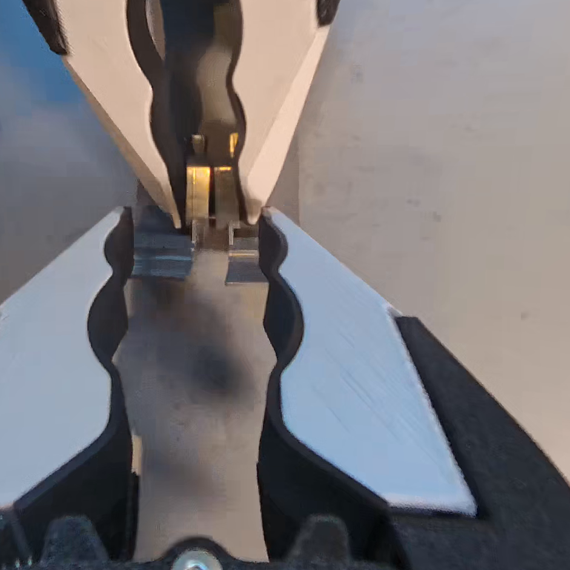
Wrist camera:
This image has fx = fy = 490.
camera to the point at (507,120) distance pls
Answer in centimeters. 17.8
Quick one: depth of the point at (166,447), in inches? 6.4
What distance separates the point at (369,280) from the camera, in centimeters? 17.0
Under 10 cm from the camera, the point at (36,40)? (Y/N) N
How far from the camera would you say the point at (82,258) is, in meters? 0.103
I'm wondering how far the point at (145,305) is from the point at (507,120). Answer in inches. 5.4
